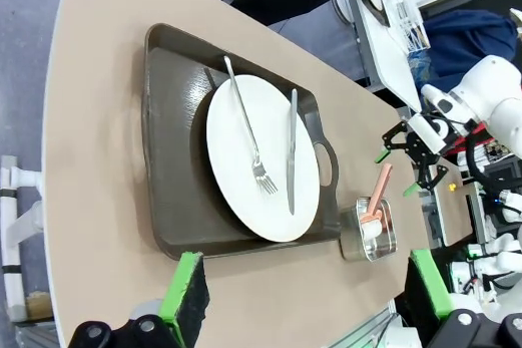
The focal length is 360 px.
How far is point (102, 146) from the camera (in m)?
0.337
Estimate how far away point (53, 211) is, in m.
0.274
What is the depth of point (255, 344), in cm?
43.4
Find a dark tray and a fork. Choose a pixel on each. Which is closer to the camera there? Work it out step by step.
Dark tray: pixel (192, 216), depth ≈ 41.1 cm
Fork: pixel (264, 181), depth ≈ 52.1 cm
Depths: 41.1 < 52.1
Closer to the camera: dark tray
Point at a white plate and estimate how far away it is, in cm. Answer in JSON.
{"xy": [261, 211], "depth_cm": 50.1}
